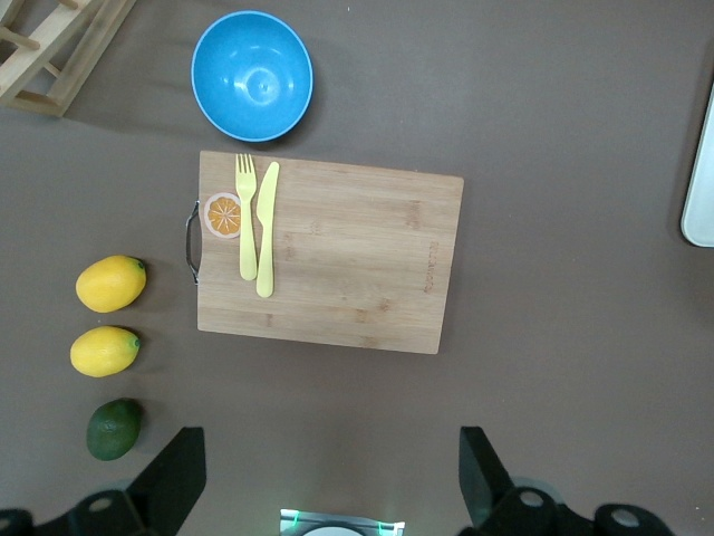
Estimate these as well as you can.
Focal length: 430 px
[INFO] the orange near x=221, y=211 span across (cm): 4.5
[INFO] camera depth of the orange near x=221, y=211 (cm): 53.9
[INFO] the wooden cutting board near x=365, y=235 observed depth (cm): 55.3
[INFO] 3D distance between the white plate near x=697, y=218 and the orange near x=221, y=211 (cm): 60.8
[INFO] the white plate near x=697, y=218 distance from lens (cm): 55.1
